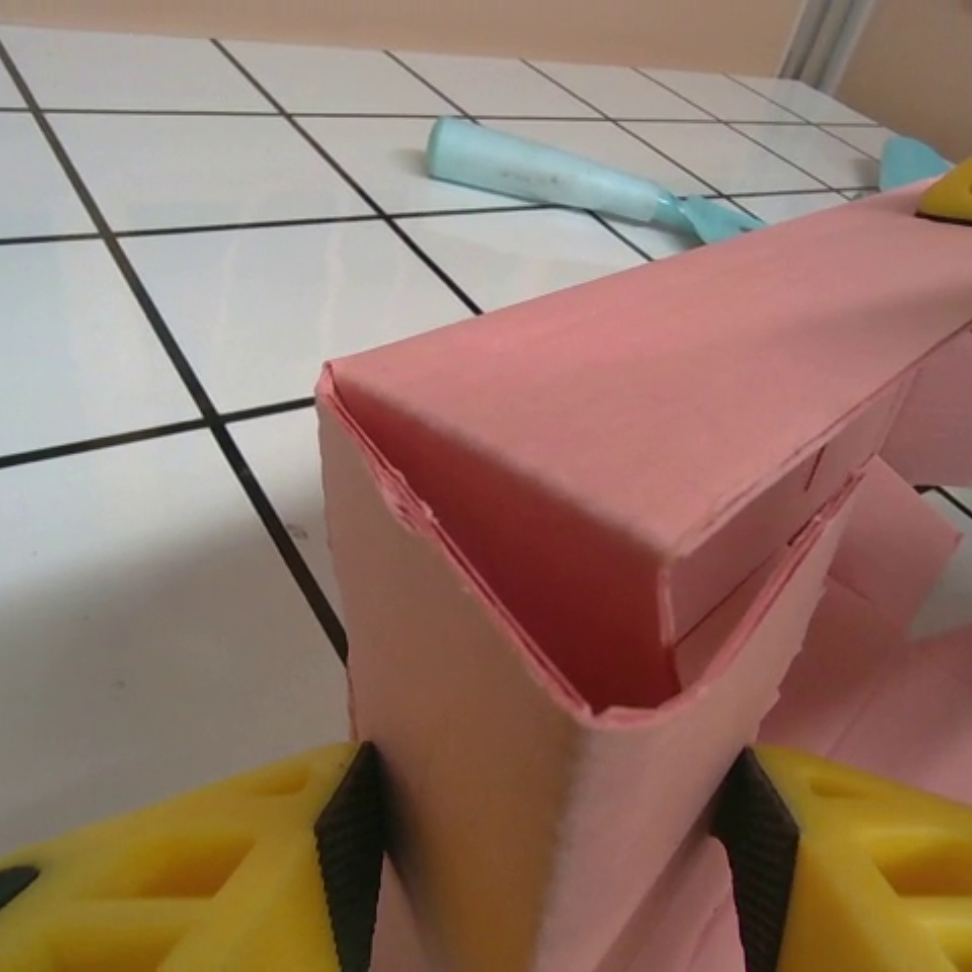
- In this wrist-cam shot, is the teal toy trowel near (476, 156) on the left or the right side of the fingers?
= left
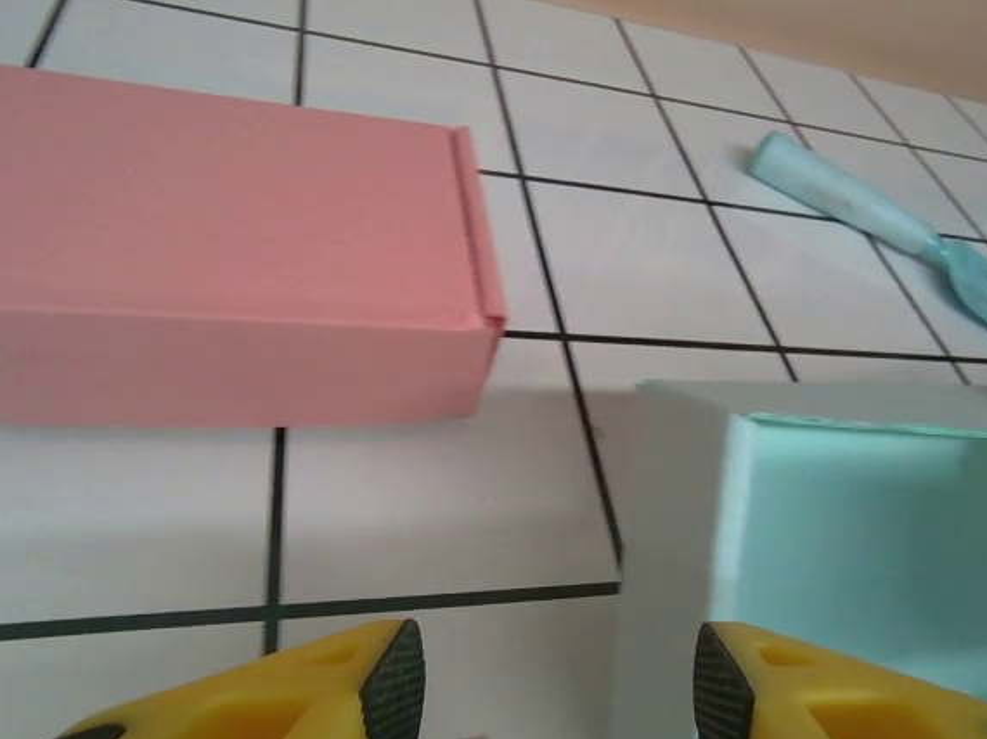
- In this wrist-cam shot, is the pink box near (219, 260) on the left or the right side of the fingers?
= left
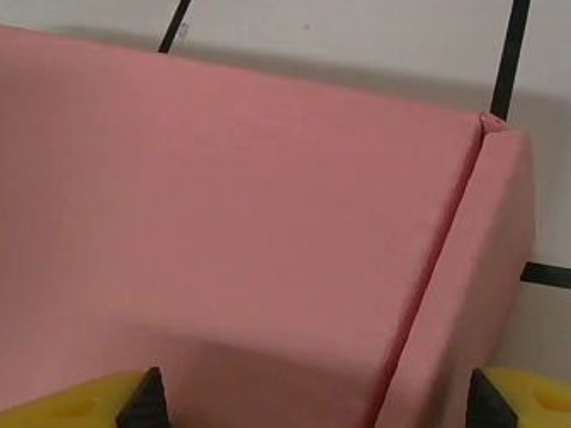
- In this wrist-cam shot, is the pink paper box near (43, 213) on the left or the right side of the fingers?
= left
